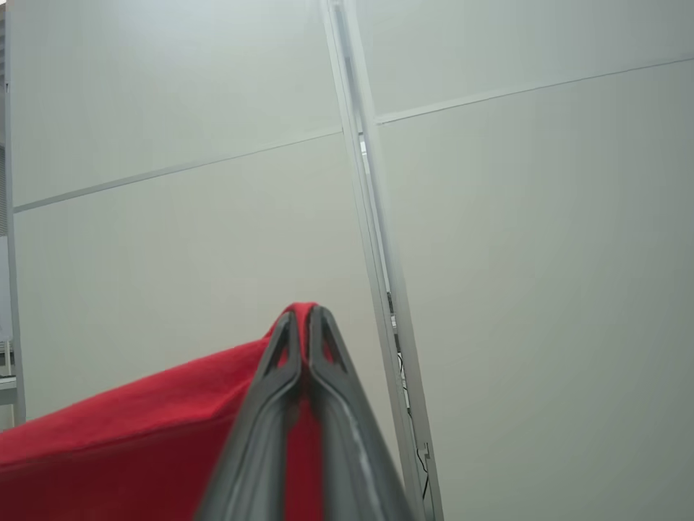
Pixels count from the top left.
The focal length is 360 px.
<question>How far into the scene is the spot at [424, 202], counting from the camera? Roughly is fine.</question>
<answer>Depth: 0.85 metres.</answer>
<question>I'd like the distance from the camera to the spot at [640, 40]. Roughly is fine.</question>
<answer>0.86 metres.</answer>
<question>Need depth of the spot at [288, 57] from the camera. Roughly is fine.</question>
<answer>Maybe 0.93 metres.</answer>
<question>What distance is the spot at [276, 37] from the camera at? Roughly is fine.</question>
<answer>Approximately 0.94 metres.</answer>
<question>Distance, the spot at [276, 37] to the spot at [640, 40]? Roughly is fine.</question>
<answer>Estimated: 0.83 metres.</answer>
